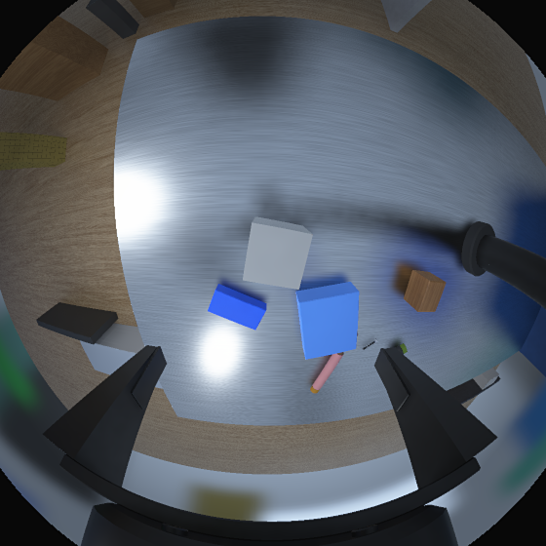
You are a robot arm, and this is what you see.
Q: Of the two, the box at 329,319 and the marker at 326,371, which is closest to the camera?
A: The box is nearer.
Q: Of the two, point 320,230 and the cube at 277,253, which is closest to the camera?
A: The cube at 277,253 is nearer.
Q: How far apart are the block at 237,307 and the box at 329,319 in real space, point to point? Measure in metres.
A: About 0.10 m, straight-line.
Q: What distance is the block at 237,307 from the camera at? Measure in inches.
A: I'd say 9 in.
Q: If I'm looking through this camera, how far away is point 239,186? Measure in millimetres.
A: It's 200 mm away.
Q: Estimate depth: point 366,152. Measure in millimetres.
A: Depth: 187 mm.
